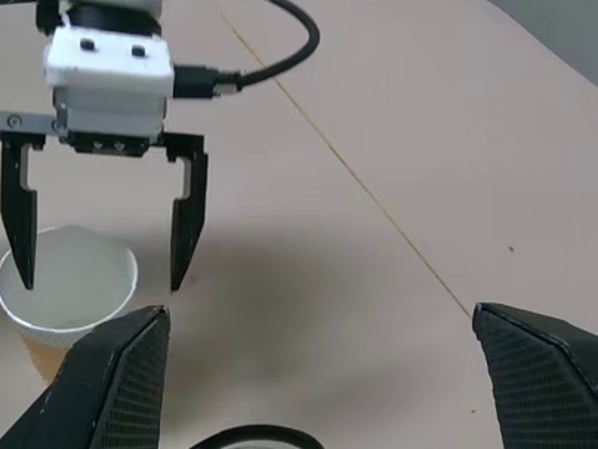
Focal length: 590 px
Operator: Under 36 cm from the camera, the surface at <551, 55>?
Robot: no
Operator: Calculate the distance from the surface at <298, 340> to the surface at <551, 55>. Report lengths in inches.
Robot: around 23.5 in
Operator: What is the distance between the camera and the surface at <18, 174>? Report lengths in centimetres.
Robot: around 27.8 cm
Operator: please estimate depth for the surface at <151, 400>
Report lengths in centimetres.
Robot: around 8.7 cm
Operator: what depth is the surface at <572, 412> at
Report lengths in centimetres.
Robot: around 7.3 cm
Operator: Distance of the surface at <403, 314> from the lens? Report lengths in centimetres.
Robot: around 43.7 cm
